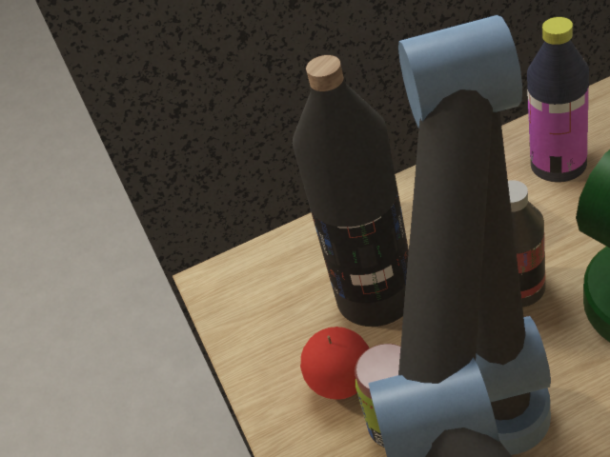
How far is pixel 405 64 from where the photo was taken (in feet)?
2.098

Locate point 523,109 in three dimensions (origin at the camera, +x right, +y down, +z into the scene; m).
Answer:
(0.341, -0.185, 1.434)

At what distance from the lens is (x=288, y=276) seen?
105.5 cm

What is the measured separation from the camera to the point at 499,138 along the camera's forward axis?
661 mm

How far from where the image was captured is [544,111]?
3.294ft

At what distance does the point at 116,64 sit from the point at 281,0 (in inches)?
8.58

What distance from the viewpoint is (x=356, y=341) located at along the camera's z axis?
2.948 feet

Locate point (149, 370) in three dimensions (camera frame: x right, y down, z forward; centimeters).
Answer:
(-36.3, 33.2, 214.5)

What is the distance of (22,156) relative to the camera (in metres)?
2.827

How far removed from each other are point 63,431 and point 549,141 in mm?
1436

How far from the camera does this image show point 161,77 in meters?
1.142

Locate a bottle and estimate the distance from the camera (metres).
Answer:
(353, 197), 0.844 metres

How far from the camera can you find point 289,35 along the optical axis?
1.179m

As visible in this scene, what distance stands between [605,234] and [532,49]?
0.599 m

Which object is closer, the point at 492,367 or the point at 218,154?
the point at 492,367

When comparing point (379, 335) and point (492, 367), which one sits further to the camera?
point (379, 335)

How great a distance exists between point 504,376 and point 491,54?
11.68 inches

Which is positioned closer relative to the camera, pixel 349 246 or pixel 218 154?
pixel 349 246
